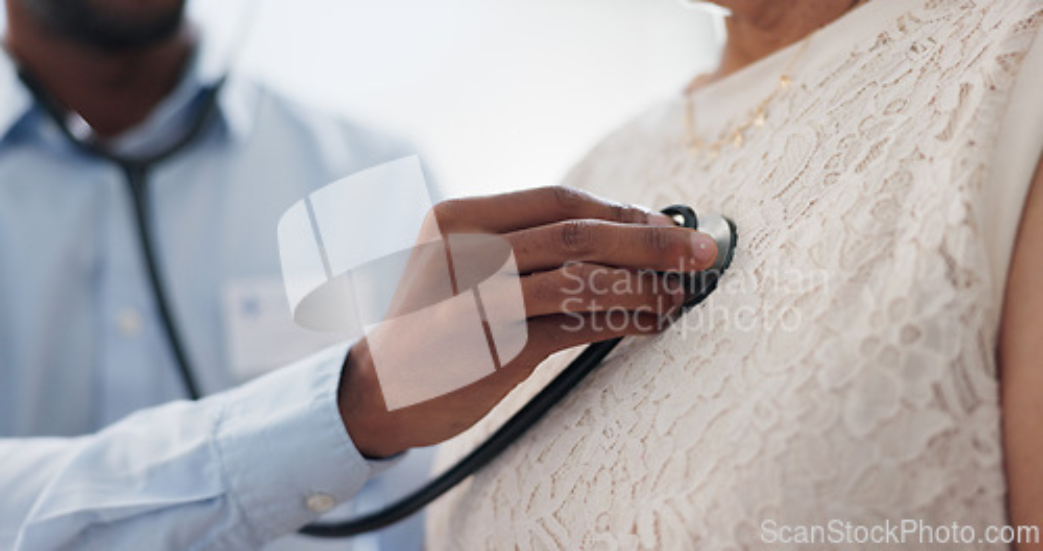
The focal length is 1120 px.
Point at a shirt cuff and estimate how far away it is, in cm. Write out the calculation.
Location: (290, 447)
Edges: (274, 537), (309, 357)
Span in the image = √((309 − 274)² + (537 − 357)²) = 183 px
Real span ≈ 10.7 cm
Distance = focal length × real span ÷ span in the image = 1120 × 10.7 ÷ 183 = 65.5 cm
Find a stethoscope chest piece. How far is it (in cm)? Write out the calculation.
Location: (724, 251)
Edges: (704, 299), (706, 216)
Span in the image = √((706 − 704)² + (299 − 216)²) = 83 px
Real span ≈ 4.1 cm
Distance = focal length × real span ÷ span in the image = 1120 × 4.1 ÷ 83 = 55.3 cm
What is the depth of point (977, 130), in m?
0.476
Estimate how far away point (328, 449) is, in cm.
64.3
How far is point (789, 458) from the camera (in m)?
0.464
